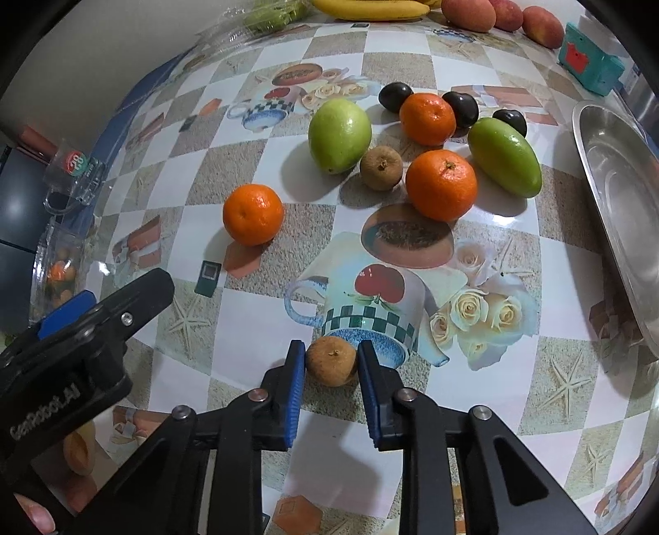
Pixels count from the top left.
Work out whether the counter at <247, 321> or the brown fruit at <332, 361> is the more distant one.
the counter

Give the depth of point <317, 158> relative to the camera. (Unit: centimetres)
~13.1 cm

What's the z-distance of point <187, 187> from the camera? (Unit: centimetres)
~18.4 cm

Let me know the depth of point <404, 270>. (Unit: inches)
~5.1 in

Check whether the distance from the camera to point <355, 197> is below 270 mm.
yes

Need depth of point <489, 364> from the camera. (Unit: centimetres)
~11.0 cm

